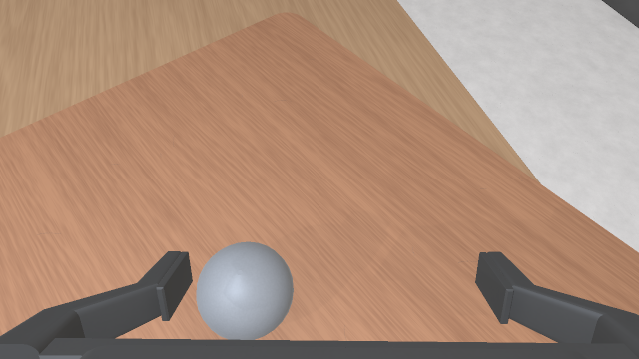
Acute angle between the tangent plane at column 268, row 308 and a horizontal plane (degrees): 53 deg
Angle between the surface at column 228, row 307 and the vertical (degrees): 53 deg
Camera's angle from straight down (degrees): 35 deg
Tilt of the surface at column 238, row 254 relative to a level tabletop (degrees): 26 deg
